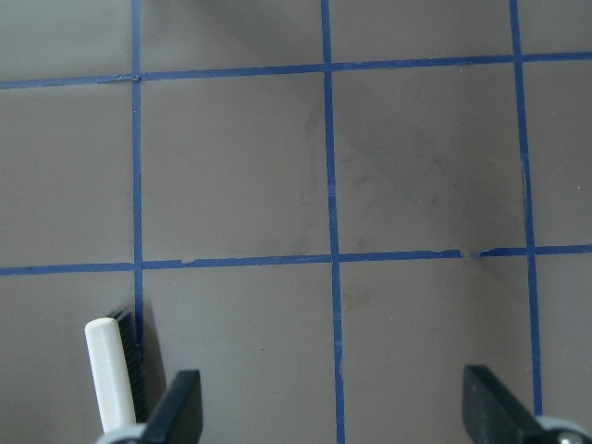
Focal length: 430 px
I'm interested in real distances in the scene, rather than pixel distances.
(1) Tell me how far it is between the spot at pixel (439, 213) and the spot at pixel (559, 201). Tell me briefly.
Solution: About 14.5 cm.
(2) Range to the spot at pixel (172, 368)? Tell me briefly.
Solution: Close to 52.4 cm.
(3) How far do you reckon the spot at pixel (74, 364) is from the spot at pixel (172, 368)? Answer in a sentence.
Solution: That's roughly 12.3 cm.
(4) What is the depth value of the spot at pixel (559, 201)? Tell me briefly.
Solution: Approximately 51.9 cm.
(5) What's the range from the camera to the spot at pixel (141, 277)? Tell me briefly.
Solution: Depth: 52.9 cm.
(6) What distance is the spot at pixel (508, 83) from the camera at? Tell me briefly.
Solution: Close to 52.7 cm.
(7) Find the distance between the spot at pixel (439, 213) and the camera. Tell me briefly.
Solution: Approximately 52.3 cm.
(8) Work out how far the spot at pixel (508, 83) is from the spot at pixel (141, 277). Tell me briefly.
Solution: 51.4 cm
